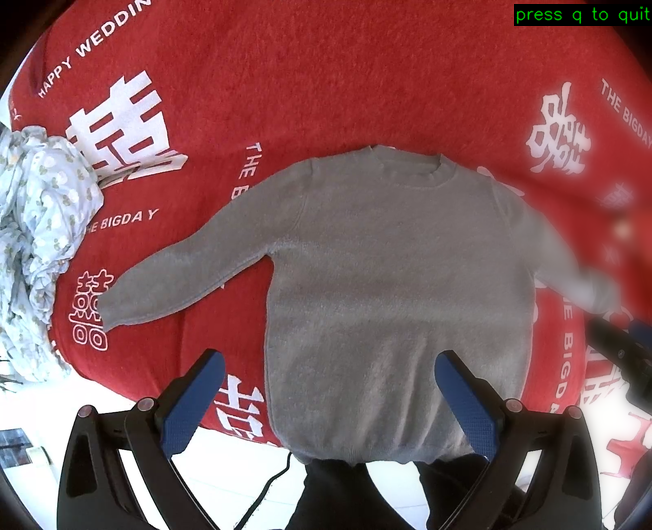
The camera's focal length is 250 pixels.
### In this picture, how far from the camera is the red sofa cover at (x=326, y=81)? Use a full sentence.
Relative to the camera, the red sofa cover at (x=326, y=81) sits at a depth of 23.2 cm.

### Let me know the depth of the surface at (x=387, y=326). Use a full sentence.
From the lens, the surface at (x=387, y=326) is about 26.1 cm away.

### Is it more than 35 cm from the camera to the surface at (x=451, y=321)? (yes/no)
no

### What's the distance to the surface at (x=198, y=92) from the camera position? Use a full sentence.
The surface at (x=198, y=92) lies at roughly 24.0 cm from the camera.

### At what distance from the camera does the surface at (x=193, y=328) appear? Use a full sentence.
The surface at (x=193, y=328) appears at a camera distance of 29.7 cm.

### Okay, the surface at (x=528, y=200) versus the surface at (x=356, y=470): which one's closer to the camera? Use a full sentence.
Comparing the surface at (x=528, y=200) with the surface at (x=356, y=470), the nearer to the camera is the surface at (x=356, y=470).

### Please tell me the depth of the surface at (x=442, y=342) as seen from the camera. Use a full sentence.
From where the picture was taken, the surface at (x=442, y=342) is about 25.1 cm away.

